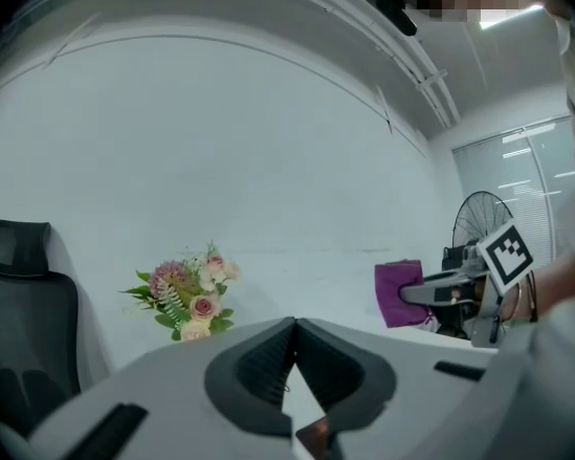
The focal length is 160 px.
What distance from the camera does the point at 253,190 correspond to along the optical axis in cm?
52.0

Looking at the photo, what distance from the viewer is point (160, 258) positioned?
14.81 inches

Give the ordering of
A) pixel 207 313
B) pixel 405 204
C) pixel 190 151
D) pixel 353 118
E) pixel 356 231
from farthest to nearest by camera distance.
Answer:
pixel 405 204 > pixel 353 118 > pixel 356 231 > pixel 190 151 > pixel 207 313

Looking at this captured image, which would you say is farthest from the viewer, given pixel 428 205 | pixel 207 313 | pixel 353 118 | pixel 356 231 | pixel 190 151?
pixel 428 205

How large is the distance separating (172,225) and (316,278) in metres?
0.513

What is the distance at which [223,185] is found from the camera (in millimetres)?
480

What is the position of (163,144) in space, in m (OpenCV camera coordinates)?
(-0.398, -0.279, 0.409)

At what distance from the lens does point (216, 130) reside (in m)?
0.488

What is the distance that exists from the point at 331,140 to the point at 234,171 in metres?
0.514

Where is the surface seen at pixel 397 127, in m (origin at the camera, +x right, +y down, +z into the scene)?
(1.033, -1.012, 1.178)

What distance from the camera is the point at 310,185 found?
621 mm

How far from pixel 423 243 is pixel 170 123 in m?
1.756

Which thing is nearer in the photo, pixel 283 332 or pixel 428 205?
pixel 283 332

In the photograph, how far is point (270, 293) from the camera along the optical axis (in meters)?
0.494

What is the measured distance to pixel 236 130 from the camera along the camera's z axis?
20.42 inches

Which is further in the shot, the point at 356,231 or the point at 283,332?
the point at 356,231

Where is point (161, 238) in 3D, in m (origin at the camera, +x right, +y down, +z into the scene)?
(-0.355, 0.019, 0.385)

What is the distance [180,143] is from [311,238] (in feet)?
1.847

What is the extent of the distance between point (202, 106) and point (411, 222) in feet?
4.588

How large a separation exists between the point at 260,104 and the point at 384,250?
0.955 meters

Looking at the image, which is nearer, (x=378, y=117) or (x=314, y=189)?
(x=314, y=189)

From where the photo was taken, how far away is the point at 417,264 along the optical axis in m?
0.180

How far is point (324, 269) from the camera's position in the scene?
59.4 centimetres
